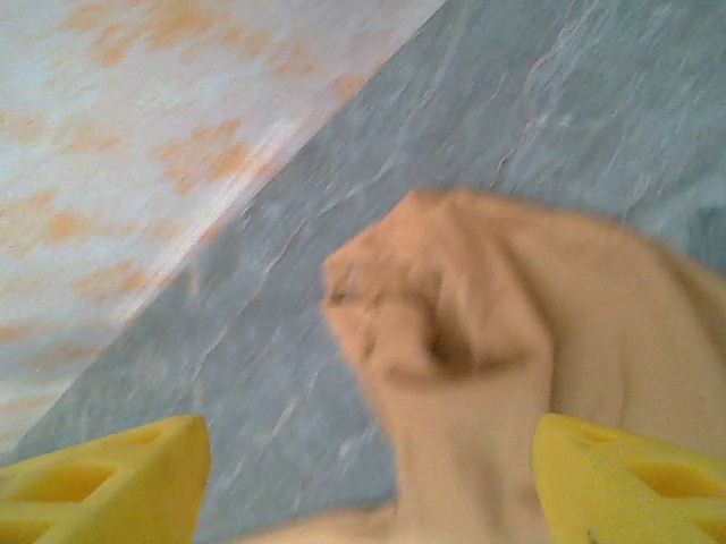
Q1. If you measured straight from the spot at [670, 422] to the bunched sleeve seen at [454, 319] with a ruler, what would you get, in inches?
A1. I'd say 3.1 inches.

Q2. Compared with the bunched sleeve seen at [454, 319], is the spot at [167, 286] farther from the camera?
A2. Yep

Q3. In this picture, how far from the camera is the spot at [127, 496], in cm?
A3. About 6.4 centimetres.

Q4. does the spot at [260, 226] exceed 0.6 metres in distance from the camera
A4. Nope

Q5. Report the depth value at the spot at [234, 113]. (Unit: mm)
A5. The camera is 207 millimetres from the spot at [234, 113].

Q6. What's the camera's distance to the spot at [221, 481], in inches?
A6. It's roughly 11.8 inches from the lens.

